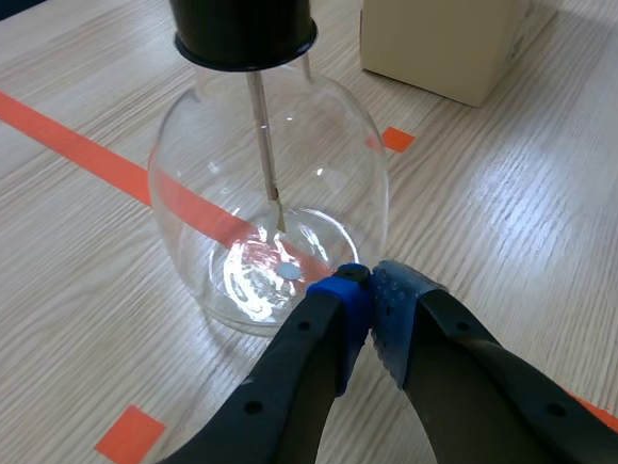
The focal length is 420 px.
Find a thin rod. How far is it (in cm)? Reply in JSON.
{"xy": [264, 138], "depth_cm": 12.1}
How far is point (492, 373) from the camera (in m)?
0.074
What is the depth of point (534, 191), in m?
0.233
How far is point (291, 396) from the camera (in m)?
0.071
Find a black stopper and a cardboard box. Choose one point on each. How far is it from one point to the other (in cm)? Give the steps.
Black stopper: at (244, 27), depth ≈ 9.9 cm
Cardboard box: at (441, 43), depth ≈ 26.0 cm
Gap across the image ≈ 12.0 cm
Depth gap = 26.0 - 9.9 = 16.1 cm
Total distance = sqrt(gap across the image^2 + depth gap^2) = sqrt(12.0^2 + 16.1^2) = 20.1 cm
